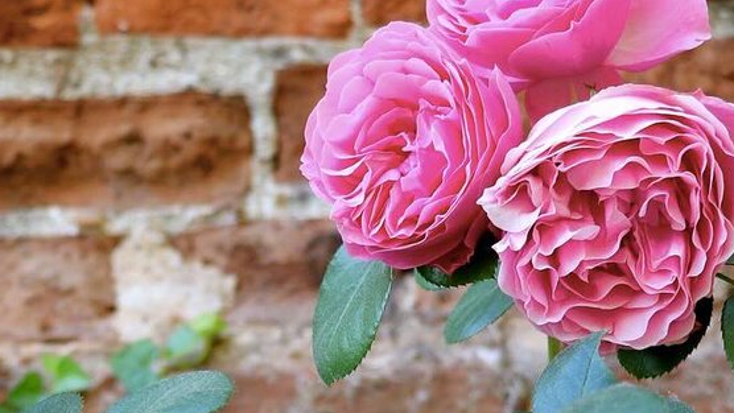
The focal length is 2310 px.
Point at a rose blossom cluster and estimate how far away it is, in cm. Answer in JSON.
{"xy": [543, 131], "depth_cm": 71.3}
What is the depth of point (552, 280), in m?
0.724
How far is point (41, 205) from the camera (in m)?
1.191
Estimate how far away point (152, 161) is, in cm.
118.3
